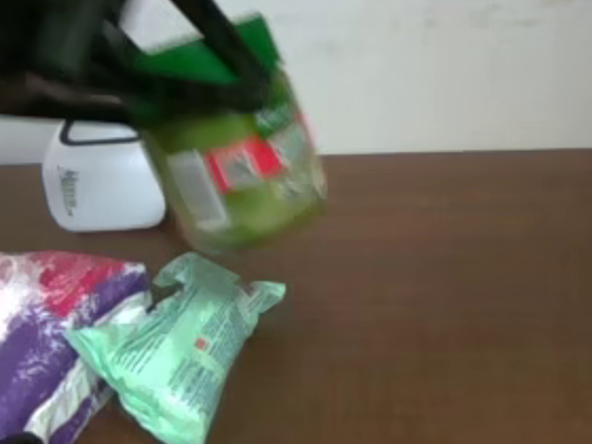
For this image, is the camera closer to the surface at column 153, row 316 or not, when compared with the surface at column 506, row 151?
Answer:
Yes.
Estimate the distance that separates the surface at column 235, row 404 and the surface at column 379, row 153.
Answer:
I'd say 0.33 m.
Which is more close to camera, the surface at column 455, row 180 or the surface at column 235, row 404?
Answer:
The surface at column 235, row 404 is nearer.
